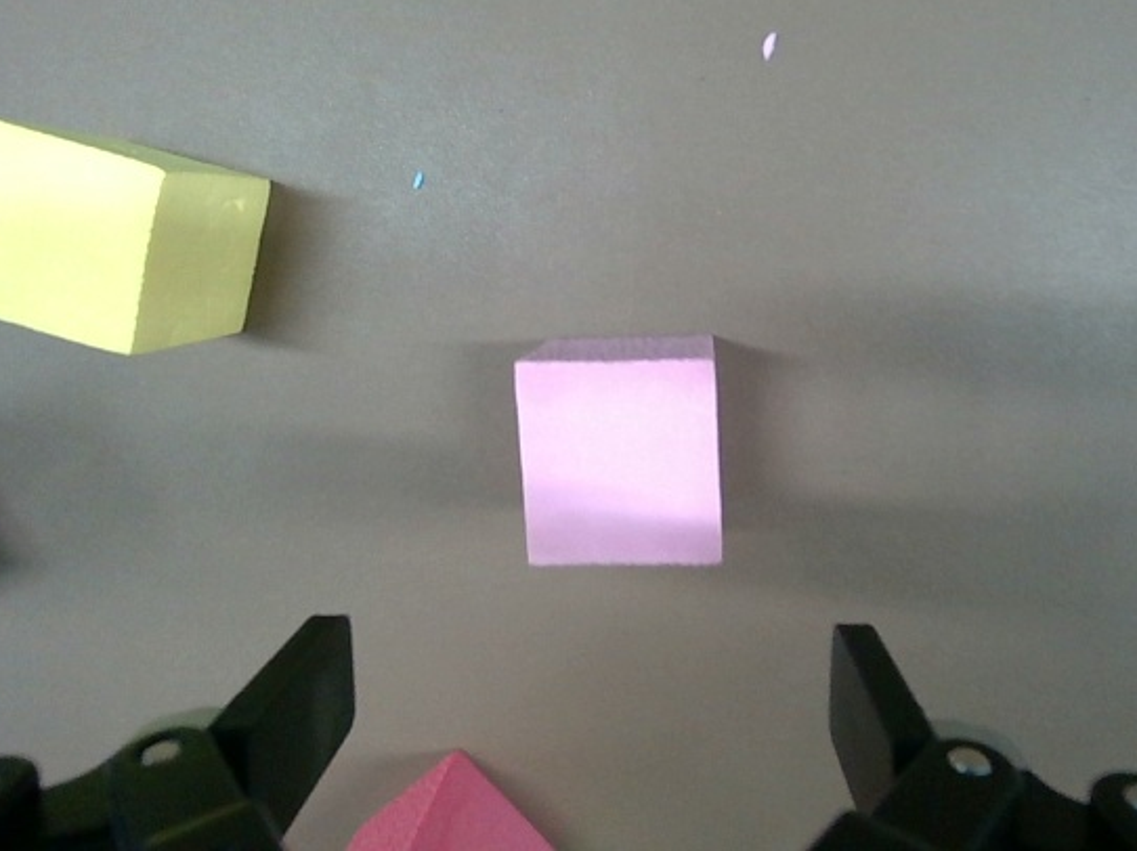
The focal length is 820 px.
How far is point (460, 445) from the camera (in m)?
0.309
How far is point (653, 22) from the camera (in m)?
0.284
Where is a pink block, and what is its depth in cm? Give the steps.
Pixel: (617, 411)
Endpoints: (520, 455), (715, 450)
Size in pixels = √((715 - 520)² + (455 - 450)²) = 195 px
Real size ≈ 5.9 cm
Distance = focal length × real size / size in pixels = 820 × 5.9 / 195 = 24.8 cm
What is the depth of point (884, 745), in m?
0.116
